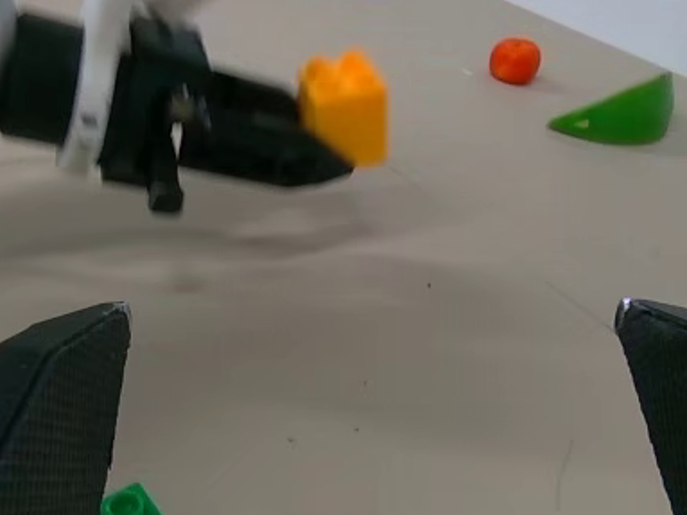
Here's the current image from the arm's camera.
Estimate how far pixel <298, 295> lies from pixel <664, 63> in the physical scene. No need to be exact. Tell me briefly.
21 inches

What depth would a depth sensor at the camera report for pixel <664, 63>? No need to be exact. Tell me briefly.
27 inches.

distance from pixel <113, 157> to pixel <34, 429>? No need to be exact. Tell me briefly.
Roughly 9 inches in a straight line.

